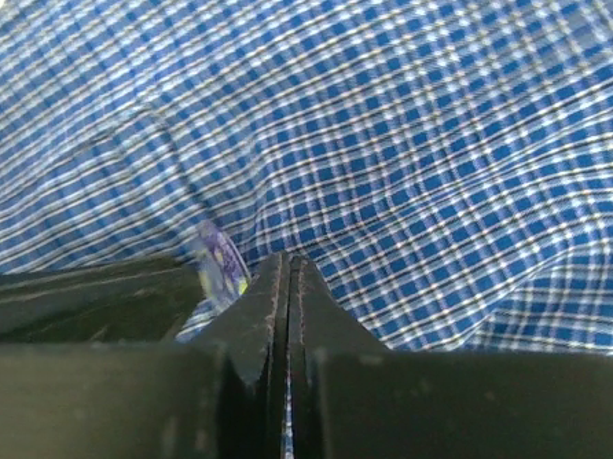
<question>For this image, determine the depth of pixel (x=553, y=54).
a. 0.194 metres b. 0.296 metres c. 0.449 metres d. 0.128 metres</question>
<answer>d.</answer>
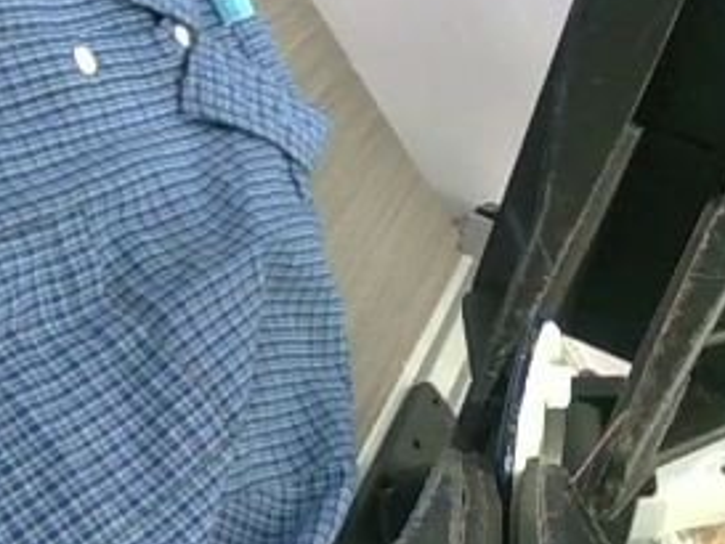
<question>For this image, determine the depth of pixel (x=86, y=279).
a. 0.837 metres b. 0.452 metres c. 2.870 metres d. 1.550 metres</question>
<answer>b.</answer>
